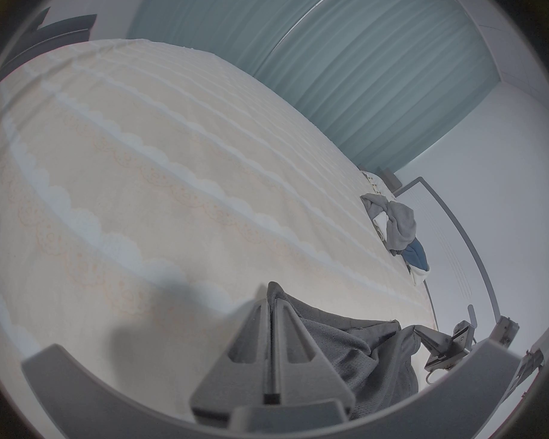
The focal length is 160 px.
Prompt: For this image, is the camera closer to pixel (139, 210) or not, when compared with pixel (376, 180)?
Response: Yep.

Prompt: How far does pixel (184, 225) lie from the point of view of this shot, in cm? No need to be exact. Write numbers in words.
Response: Nine centimetres.

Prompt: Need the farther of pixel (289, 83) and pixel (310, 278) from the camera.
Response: Pixel (289, 83).

